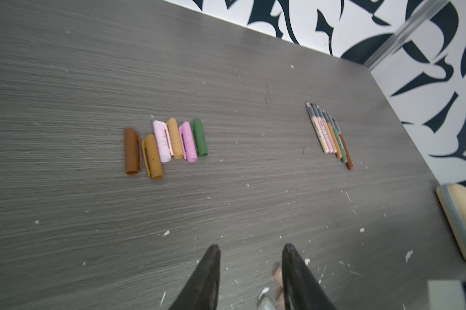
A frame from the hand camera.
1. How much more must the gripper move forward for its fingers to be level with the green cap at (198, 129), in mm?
196mm.
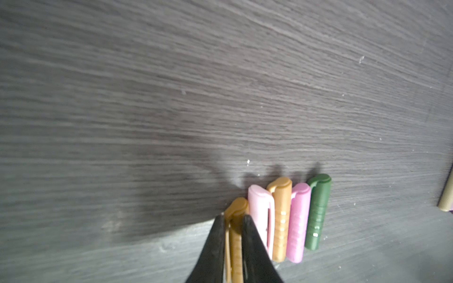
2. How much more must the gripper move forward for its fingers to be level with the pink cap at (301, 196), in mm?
20mm.
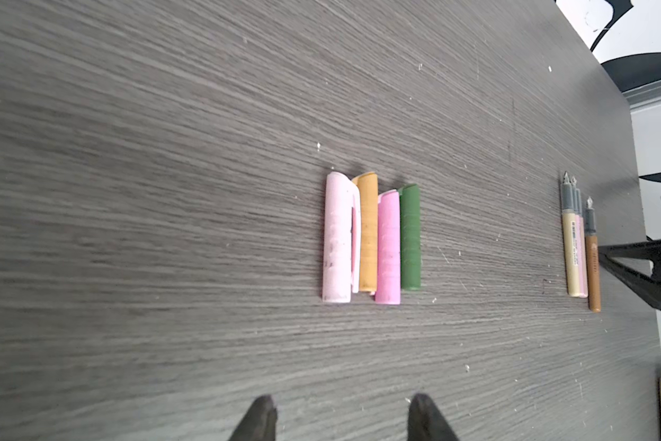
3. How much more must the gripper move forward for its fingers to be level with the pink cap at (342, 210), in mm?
94mm.
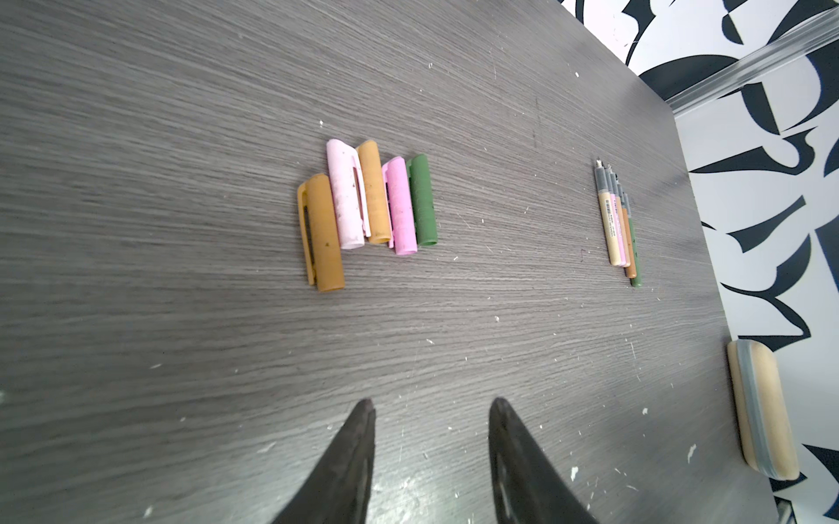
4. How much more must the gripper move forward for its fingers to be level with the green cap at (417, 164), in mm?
136mm.
